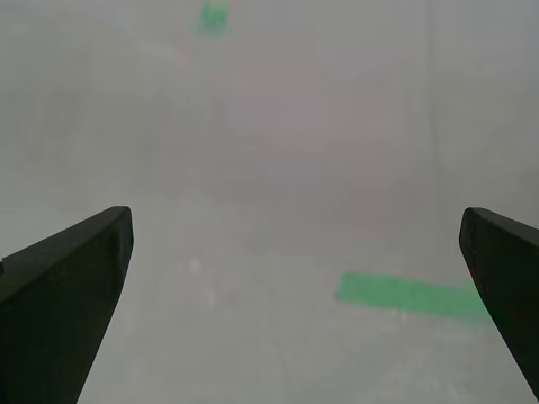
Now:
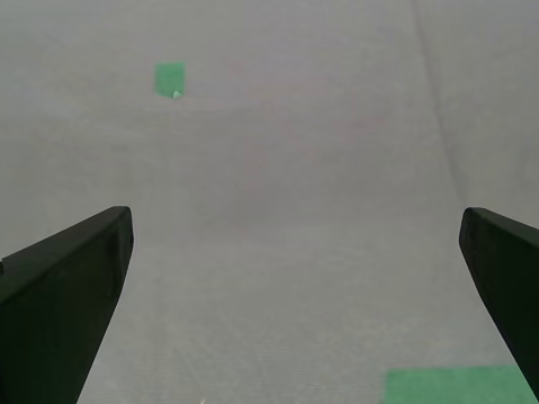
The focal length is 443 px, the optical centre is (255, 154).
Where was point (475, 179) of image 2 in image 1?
[448, 144]
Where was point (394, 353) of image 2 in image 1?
[354, 259]
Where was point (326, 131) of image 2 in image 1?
[333, 84]
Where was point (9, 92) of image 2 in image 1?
[80, 6]
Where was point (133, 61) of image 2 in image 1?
[184, 1]
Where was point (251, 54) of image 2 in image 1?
[282, 14]
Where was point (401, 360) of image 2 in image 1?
[358, 265]
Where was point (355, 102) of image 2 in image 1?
[360, 67]
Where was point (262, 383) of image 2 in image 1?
[245, 259]
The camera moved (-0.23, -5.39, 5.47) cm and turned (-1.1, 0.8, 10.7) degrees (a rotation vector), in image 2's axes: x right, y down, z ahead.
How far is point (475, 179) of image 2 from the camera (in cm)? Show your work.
Match in image 1: (448, 144)
Lens distortion: small
Corrected for the turn = (448, 144) rotated by (1.1, -0.8, -10.7) degrees = (435, 101)
Parallax in y = 101 - 179 = -78 px
Pixels from centre = 101 - 154 = -53 px
Depth = (focal length · move down - pixels from centre · move ahead) / parallax = (443 · (-5.39) - (-53) · 5.47) / (-78) = (-2387.77 - (-289.91)) / (-78) = -2097.86 / (-78) = 26.9 cm
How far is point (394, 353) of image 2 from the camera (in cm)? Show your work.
Match in image 1: (354, 259)
Lens distortion: small
Corrected for the turn = (354, 259) rotated by (1.1, -0.8, -10.7) degrees = (364, 230)
Parallax in y = 230 - 353 = -123 px
Pixels from centre = 230 - 154 = 76 px
Depth = (focal length · move down - pixels from centre · move ahead) / parallax = (443 · (-5.39) - 76 · 5.47) / (-123) = (-2387.77 - 415.72) / (-123) = -2803.49 / (-123) = 22.8 cm
